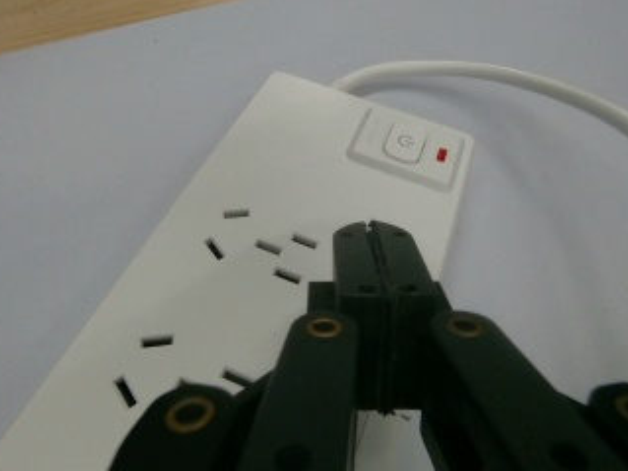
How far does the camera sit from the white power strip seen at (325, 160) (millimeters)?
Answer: About 148 millimeters.
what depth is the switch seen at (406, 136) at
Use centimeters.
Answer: About 15 centimeters.
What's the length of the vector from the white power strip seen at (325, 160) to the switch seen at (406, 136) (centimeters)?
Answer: About 3 centimeters.
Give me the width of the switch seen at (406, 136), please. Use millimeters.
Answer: About 13 millimeters.
